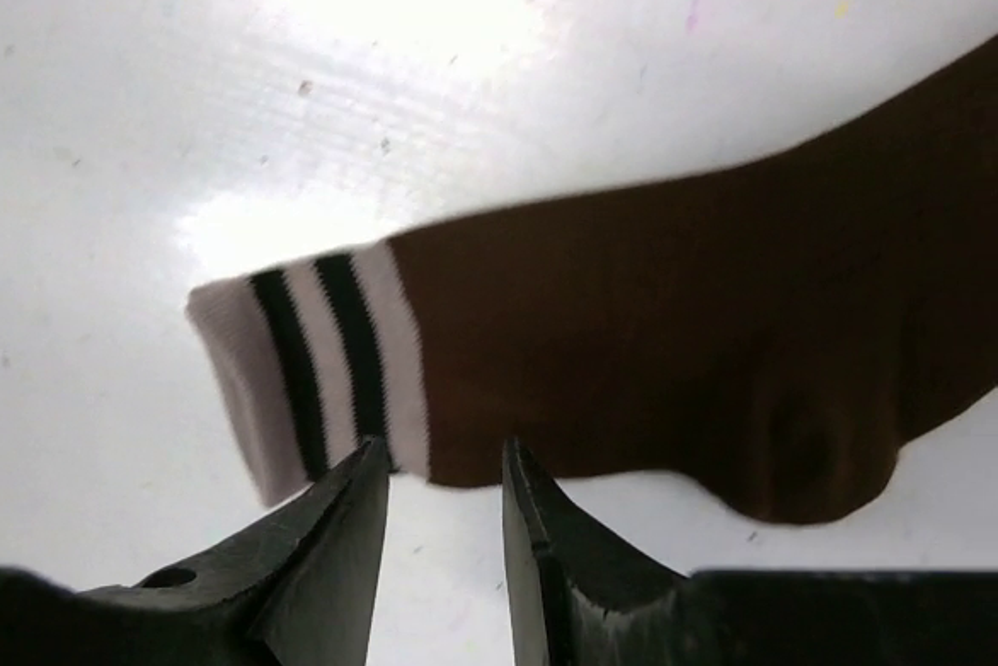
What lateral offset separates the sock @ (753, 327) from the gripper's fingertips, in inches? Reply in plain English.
Best guess: 3 in right.
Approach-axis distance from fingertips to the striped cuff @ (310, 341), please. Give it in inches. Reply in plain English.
Approx. 2 in.
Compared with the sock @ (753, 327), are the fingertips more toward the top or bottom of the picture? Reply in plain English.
The fingertips are nearer the bottom of the picture than the sock @ (753, 327).
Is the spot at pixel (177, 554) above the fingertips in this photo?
No.
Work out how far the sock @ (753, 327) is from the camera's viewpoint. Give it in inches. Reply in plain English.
7 in or so.
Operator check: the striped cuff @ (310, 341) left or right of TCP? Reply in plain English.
Left, I think.
